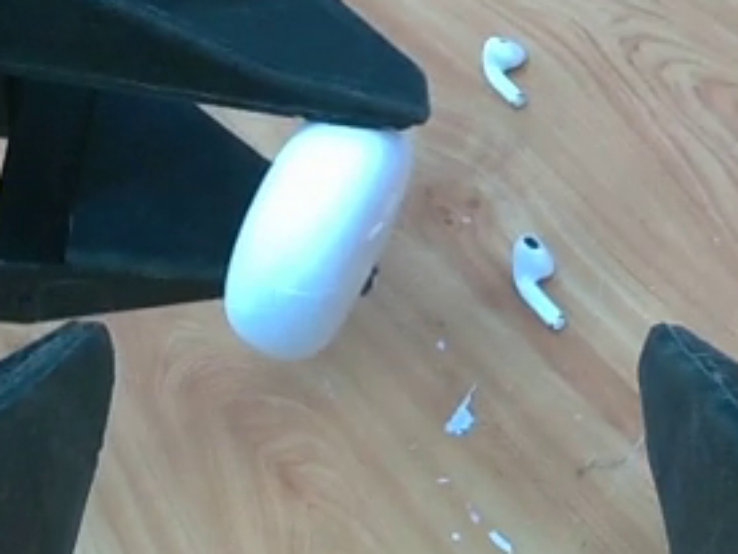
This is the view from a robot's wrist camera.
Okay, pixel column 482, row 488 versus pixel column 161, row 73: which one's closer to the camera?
Pixel column 161, row 73.
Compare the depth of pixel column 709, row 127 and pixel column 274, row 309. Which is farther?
Pixel column 709, row 127.
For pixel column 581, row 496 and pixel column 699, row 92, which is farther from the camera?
Pixel column 699, row 92.
